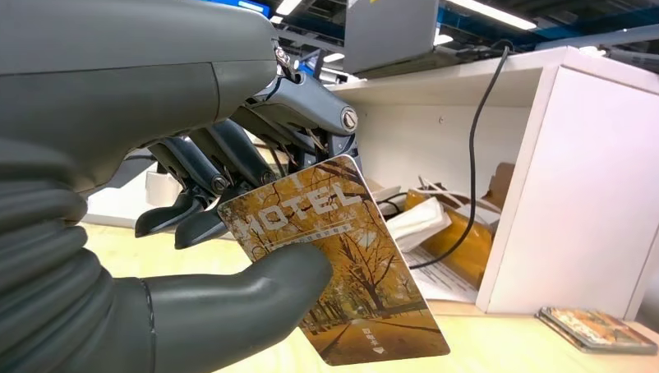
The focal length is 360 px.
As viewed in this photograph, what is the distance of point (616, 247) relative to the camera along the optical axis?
0.354m

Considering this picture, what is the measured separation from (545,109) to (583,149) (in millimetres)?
57

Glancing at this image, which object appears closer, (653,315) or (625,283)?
(625,283)

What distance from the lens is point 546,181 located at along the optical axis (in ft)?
1.029

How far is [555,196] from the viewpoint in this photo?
0.320 meters

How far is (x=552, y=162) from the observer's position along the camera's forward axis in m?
0.311

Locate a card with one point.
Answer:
(337, 255)

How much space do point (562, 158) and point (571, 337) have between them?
0.156 m

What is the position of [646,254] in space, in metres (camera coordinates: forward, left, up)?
(0.367, -0.325, -0.070)

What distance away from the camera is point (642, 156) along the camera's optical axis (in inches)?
13.27

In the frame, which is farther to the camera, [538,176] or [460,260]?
[460,260]

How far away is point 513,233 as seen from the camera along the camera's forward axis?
31.7 cm

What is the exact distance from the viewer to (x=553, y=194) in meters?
0.319

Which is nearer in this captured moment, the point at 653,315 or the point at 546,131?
the point at 546,131

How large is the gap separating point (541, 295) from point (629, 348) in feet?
0.243

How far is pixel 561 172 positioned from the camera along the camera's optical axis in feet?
1.036

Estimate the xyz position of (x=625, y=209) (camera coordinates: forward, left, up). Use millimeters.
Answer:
(346, -287, -22)

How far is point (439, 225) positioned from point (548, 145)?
0.164 m
